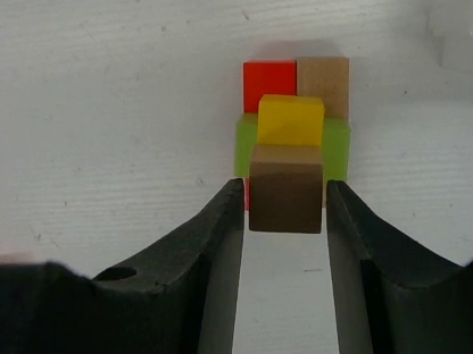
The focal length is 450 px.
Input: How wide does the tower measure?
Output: Approximately 4.9 cm.
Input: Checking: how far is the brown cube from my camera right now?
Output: Around 14.5 cm.
